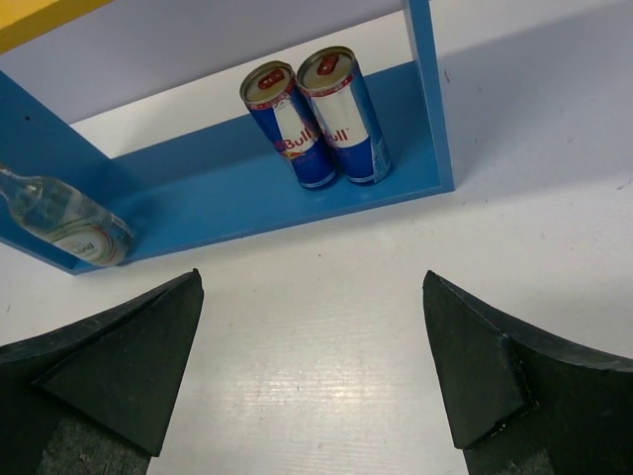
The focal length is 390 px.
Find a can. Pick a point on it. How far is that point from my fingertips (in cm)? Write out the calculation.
Where the fingertips would meet: at (310, 284), depth ≈ 14.9 cm
Can: at (330, 81), depth ≈ 30.3 cm
Ahead = object depth - fingertip depth = 30.3 - 14.9 = 15.4 cm
Right of the fingertips ≈ 1.0 cm
Down from the fingertips ≈ -13.8 cm
Straight-line distance = sqrt(ahead^2 + right^2 + down^2) = sqrt(15.4^2 + 1.0^2 + (-13.8)^2) = 20.7 cm
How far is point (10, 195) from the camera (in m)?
0.39
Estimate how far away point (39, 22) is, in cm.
22.2
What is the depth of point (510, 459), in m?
0.08
